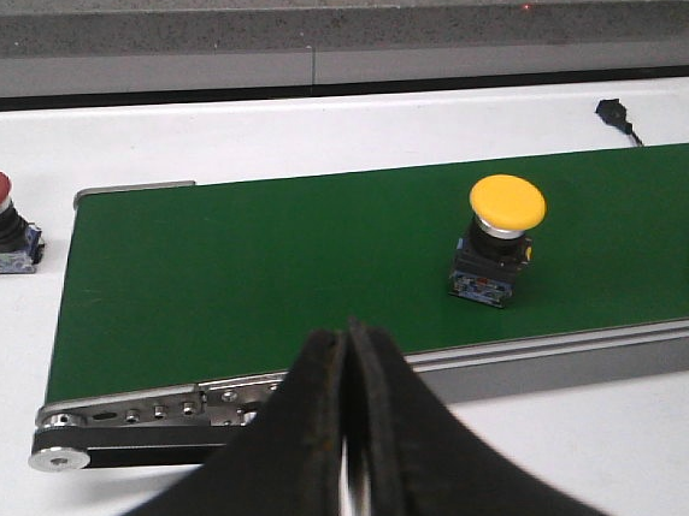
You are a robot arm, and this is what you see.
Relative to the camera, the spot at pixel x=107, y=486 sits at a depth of 34.6 centimetres.
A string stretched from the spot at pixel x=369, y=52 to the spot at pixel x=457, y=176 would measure 20.0 centimetres.
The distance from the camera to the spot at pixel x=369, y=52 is 55.4 centimetres.
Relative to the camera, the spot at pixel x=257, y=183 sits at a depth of 40.8 centimetres.
